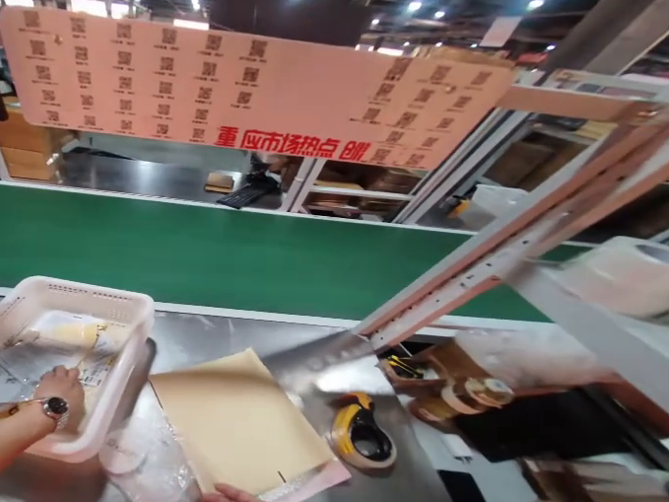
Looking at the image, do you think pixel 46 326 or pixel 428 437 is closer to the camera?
pixel 46 326

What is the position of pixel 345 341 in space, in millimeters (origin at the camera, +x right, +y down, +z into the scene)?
(36, 369, 1046)

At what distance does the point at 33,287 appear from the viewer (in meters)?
0.504

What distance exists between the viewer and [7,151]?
40.70 inches

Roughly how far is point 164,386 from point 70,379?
223 millimetres

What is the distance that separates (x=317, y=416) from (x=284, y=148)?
2.506 ft

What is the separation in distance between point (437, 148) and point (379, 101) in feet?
0.436

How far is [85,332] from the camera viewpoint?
54.6cm

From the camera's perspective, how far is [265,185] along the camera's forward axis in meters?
1.941

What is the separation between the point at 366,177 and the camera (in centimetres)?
203.9

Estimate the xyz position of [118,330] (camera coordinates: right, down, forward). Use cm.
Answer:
(-48.3, 24.9, 60.5)

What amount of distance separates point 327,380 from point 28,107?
0.966m

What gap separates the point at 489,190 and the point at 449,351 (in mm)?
2110

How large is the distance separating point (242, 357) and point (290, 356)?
0.198m

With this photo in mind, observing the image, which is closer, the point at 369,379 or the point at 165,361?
the point at 165,361

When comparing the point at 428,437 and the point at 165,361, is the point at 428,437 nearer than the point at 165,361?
No

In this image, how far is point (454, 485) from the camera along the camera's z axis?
0.839 metres

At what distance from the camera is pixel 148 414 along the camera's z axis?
1.752ft

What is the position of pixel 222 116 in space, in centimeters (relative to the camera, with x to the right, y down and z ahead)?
(-14.2, -24.0, 42.4)

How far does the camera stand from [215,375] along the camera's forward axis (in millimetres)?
648

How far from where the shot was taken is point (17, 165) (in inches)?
43.52
